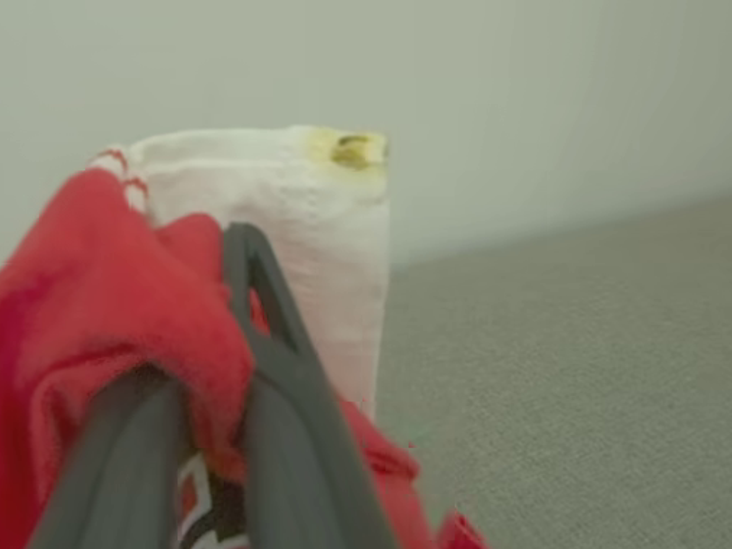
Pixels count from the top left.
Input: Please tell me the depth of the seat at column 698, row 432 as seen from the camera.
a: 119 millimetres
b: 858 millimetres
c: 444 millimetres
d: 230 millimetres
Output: c
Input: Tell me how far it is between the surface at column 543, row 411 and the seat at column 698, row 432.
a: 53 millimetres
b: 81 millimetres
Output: b
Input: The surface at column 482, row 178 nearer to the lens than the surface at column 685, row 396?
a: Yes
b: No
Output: b
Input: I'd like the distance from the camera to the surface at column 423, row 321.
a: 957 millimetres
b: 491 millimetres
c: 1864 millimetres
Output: b
